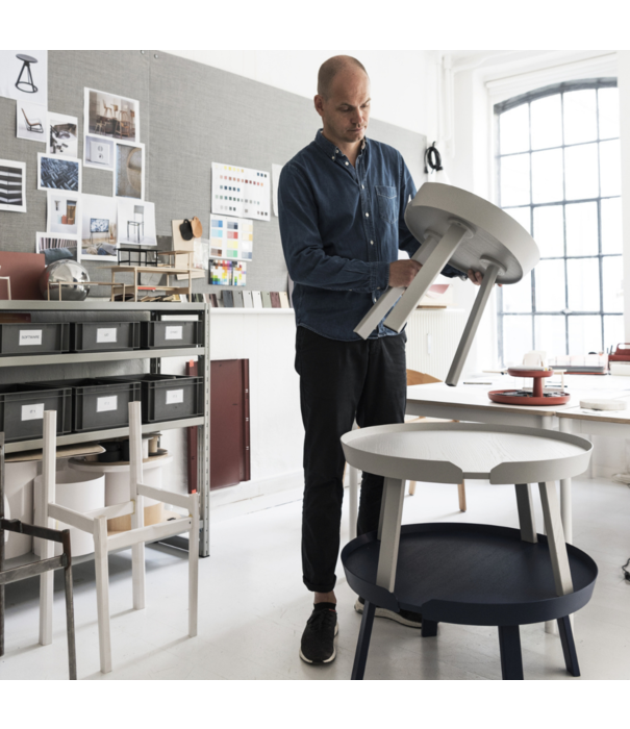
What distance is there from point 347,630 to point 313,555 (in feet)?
1.05

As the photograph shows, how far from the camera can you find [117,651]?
6.17 feet

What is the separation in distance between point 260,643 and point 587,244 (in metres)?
3.67

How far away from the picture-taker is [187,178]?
10.1 feet

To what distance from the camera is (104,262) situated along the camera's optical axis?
2760 millimetres

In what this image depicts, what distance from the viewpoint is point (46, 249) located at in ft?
8.45

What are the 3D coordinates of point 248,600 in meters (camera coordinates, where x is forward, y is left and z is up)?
(2.23, 0.22, -0.79)

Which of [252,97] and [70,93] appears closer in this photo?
[70,93]

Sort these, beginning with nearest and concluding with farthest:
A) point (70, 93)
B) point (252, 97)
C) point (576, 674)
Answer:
point (576, 674) → point (70, 93) → point (252, 97)

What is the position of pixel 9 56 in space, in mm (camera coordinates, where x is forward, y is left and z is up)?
(2449, 1128, 1138)

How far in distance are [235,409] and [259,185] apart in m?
1.16

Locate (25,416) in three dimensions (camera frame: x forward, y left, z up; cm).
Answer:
(211, 92, -16)

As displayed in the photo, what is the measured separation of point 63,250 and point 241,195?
102 cm

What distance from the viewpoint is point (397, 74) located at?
4.32 metres

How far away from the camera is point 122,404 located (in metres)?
2.36

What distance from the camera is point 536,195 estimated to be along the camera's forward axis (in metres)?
4.72

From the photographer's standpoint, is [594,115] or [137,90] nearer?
[137,90]

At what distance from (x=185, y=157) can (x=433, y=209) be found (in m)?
2.01

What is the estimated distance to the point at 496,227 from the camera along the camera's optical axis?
4.24 feet

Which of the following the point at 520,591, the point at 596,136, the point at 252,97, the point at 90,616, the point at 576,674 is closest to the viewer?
the point at 520,591

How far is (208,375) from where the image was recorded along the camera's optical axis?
2.61 metres

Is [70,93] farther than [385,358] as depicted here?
Yes

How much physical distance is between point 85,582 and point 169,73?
7.20 ft
